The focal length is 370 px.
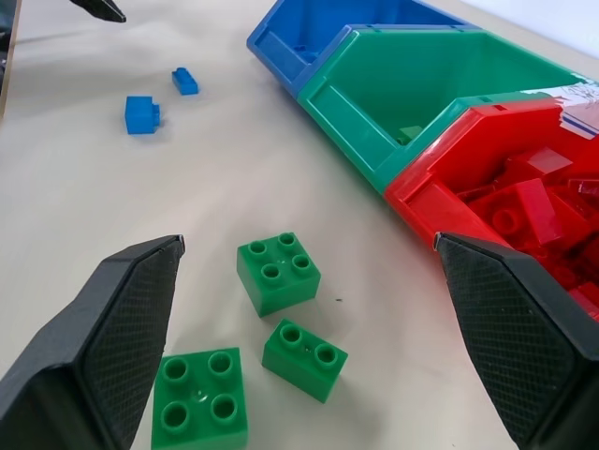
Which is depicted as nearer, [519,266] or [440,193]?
[519,266]

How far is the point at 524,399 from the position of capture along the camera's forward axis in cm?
6.6

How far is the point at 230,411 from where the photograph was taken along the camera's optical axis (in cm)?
12.7

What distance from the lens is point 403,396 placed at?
0.15 m

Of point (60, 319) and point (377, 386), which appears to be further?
point (377, 386)

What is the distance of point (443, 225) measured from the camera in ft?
0.64

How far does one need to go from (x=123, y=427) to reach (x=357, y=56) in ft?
0.88

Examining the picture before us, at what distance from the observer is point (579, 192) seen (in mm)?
216

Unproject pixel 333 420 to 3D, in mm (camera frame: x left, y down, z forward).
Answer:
(-16, 78, 146)

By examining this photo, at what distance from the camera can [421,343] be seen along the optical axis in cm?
17.4

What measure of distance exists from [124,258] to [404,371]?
5.28 inches

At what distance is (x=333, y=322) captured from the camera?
0.589 feet

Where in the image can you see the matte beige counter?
(141,216)

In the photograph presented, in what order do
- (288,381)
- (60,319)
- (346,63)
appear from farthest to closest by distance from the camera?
(346,63)
(288,381)
(60,319)

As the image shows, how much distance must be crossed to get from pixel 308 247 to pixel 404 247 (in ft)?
0.19

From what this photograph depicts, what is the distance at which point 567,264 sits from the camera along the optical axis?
0.19 m

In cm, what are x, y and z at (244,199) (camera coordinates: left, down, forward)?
(3.2, -1.6, 23.8)

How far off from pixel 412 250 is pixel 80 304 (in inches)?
7.26
